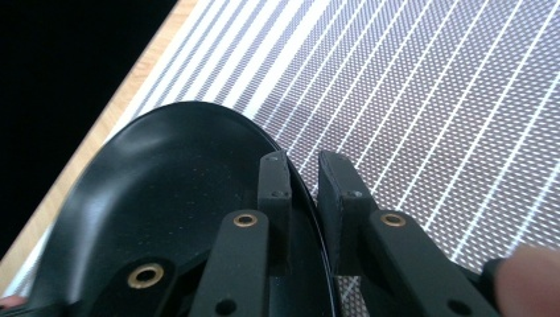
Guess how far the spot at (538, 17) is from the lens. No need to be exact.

5 inches

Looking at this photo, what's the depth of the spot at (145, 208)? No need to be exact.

8 inches

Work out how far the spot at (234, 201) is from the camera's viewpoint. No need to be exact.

6 inches

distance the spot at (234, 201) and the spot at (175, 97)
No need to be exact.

5 inches

